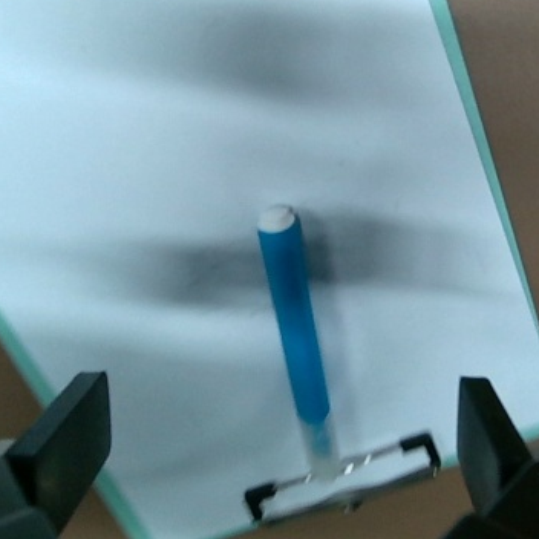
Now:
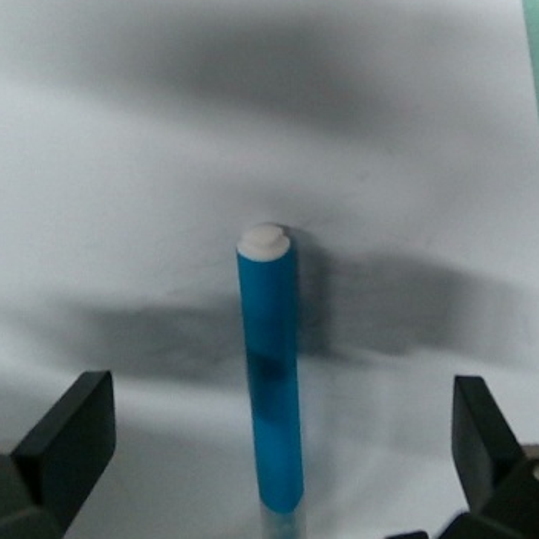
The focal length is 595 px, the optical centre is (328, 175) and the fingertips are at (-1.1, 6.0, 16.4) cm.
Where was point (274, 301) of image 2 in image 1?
[288, 262]
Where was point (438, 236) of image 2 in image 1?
[403, 199]
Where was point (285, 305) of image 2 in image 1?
[297, 262]
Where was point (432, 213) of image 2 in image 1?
[396, 183]
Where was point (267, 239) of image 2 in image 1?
[278, 216]
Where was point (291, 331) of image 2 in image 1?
[304, 282]
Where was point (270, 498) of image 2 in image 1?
[304, 411]
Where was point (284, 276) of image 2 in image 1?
[293, 242]
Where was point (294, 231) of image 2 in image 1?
[297, 209]
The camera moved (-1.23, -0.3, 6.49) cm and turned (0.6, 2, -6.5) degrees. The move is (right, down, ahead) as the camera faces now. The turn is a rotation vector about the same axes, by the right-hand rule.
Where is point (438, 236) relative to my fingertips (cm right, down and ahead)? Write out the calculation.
Same point in image 1: (403, 199)
Lens distortion: small
Without the rotation = (403, 199) rotated by (-0.6, -2, 6.5) degrees = (379, 212)
Disparity in x = 379 - 438 = -59 px
Pixels from centre = 379 - 328 = 51 px
Depth = (focal length · move right - pixels from centre · move ahead) / disparity = (595 · (-1.23) - 51 · 6.49) / (-59) = (-731.85 - 330.99) / (-59) = -1062.84 / (-59) = 18.0 cm
Right of the camera = (x - centre x) · depth / focal length = (438 - 328) · 18.0 / 595 = 3.3 cm
Down from the camera = (y - centre y) · depth / focal length = (236 - 175) · 18.0 / 595 = 1.8 cm
Offset = (right, down, depth) - fingertips = (3.3, 1.8, 18.0) - (-1.1, 6.0, 16.4) = (4.4, -4.2, 1.6) cm
Between the fingers? no
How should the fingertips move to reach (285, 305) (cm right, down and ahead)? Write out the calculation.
Same point in image 1: (297, 262)
Lens distortion: small
Without the rotation = (297, 262) rotated by (-0.6, -2, 6.5) degrees = (266, 263)
Disparity in y = 263 - 305 = -42 px
Pixels from centre = 263 - 175 = 88 px
Depth = (focal length · move down - pixels from centre · move ahead) / disparity = (595 · (-0.3) - 88 · 6.49) / (-42) = (-178.5 - 571.12) / (-42) = -749.62 / (-42) = 17.8 cm
Right of the camera = (x - centre x) · depth / focal length = (285 - 328) · 17.8 / 595 = -1.3 cm
Down from the camera = (y - centre y) · depth / focal length = (305 - 175) · 17.8 / 595 = 3.9 cm
Offset = (right, down, depth) - fingertips = (-1.3, 3.9, 17.8) - (-1.1, 6.0, 16.4) = (-0.2, -2.1, 1.4) cm
Between the fingers? no
